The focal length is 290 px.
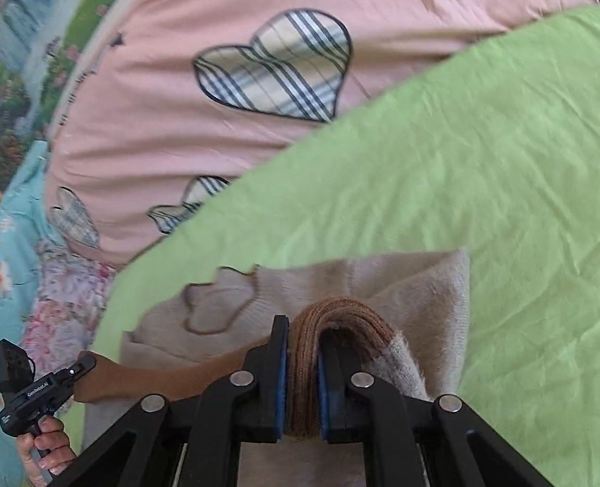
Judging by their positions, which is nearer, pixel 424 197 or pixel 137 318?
pixel 424 197

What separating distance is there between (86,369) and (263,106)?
16.59 inches

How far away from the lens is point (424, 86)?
278 millimetres

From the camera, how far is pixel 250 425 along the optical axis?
0.213 ft

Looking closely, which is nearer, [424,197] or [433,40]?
[424,197]

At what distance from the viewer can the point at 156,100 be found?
35.1 centimetres

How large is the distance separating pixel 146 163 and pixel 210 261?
8.26 inches

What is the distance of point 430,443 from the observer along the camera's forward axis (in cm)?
6.0

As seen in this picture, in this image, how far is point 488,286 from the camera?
14.8 centimetres

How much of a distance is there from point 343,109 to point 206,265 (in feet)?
0.922

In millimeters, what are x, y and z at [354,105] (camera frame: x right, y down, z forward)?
(71, -180, 342)

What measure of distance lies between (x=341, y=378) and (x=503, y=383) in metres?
0.101

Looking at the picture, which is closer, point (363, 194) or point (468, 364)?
point (468, 364)

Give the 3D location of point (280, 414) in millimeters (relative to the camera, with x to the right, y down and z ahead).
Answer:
(-5, 47, 69)

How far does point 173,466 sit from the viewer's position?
5.2cm

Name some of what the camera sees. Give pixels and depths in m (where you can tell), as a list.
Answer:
- sweater (419, 287): 0.162 m
- framed landscape painting (11, 57)

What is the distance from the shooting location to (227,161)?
425 mm

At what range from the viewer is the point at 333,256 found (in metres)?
0.262
